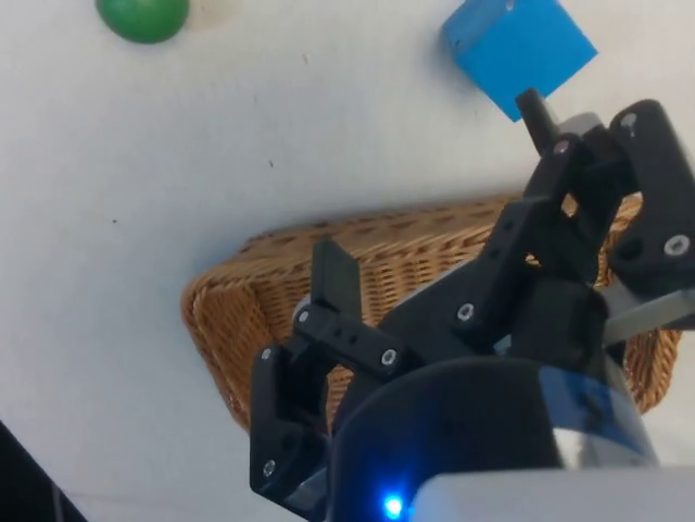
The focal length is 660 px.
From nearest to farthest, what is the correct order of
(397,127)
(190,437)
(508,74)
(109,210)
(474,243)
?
(508,74) < (474,243) < (397,127) < (109,210) < (190,437)

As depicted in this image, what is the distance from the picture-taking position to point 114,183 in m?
0.416

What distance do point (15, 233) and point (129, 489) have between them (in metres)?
0.303

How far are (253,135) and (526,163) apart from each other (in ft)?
0.549

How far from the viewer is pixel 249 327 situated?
1.493 ft

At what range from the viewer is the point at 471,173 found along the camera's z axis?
41.2 cm

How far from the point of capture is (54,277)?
46.6cm

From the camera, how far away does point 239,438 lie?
1.921 feet

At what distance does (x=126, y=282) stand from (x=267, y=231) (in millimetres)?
112

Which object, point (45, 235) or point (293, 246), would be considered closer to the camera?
point (293, 246)

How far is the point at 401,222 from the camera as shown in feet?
1.325

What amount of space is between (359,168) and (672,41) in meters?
0.186

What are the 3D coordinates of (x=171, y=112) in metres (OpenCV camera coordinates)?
(-0.104, -0.093, 0.386)

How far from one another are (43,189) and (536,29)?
0.307 m

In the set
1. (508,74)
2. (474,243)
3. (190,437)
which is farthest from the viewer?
(190,437)

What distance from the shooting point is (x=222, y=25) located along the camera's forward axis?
0.354 metres

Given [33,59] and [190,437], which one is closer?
[33,59]

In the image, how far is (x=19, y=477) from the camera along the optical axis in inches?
28.88

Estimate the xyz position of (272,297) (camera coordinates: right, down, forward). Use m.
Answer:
(-0.054, 0.017, 0.455)

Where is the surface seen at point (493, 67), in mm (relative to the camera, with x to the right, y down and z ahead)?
(68, -96, 313)

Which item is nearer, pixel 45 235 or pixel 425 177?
pixel 425 177

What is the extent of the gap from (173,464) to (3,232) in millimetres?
272

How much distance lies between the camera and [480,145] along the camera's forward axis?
1.312 feet
